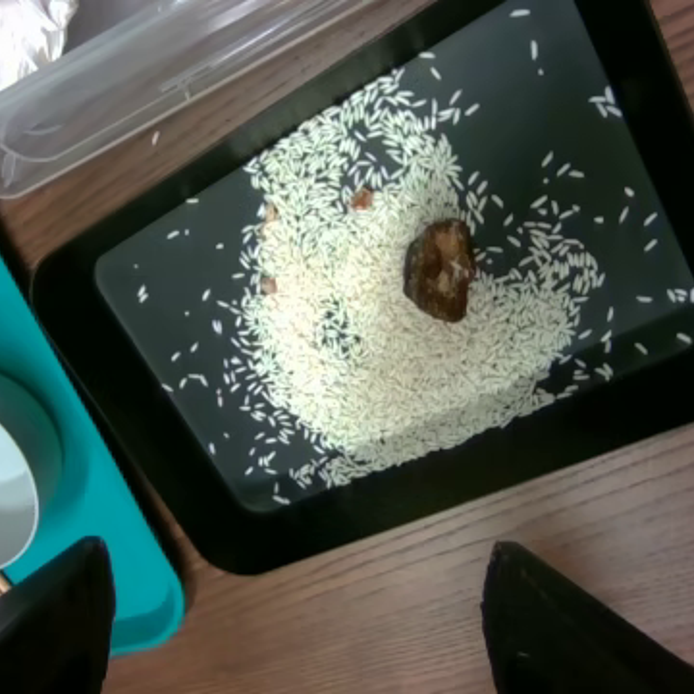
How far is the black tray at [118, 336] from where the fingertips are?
roughly 25.3 cm

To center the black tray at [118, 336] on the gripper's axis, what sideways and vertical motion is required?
left 9.4 cm, down 6.1 cm

